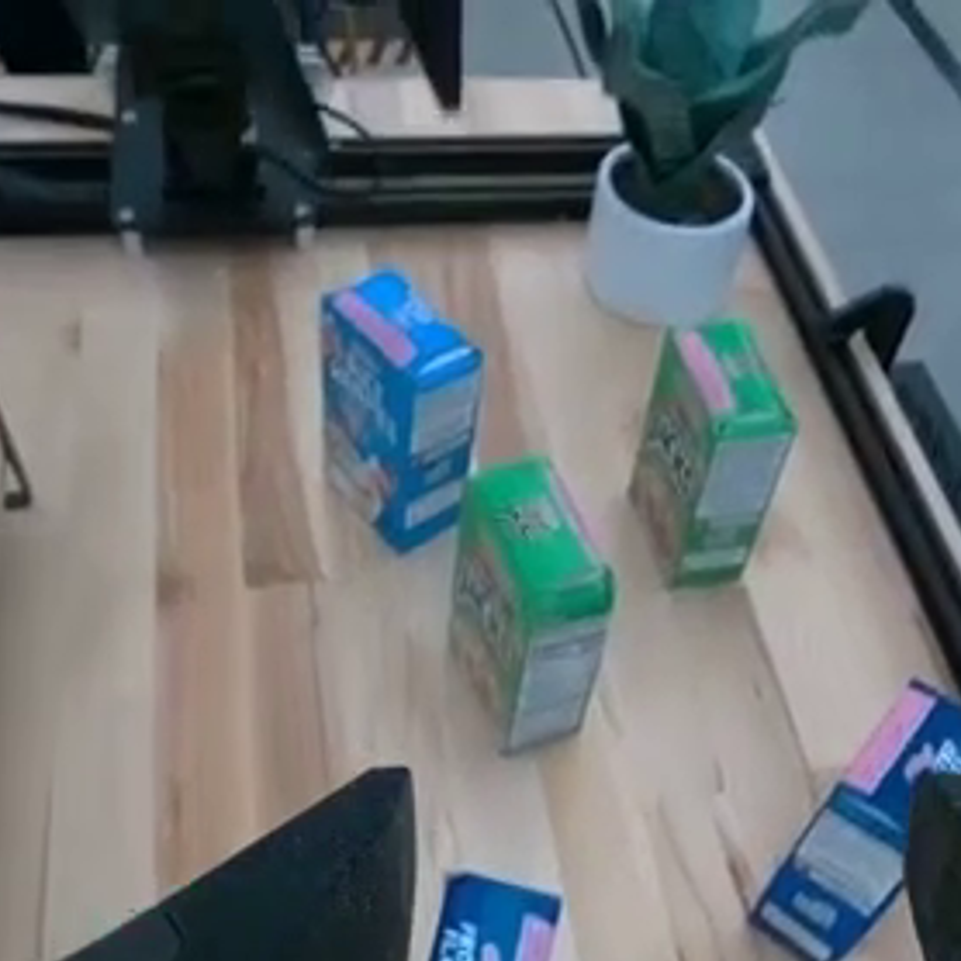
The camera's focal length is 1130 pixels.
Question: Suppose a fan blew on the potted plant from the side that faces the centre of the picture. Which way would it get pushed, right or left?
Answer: right

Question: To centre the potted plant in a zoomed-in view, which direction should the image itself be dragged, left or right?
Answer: left

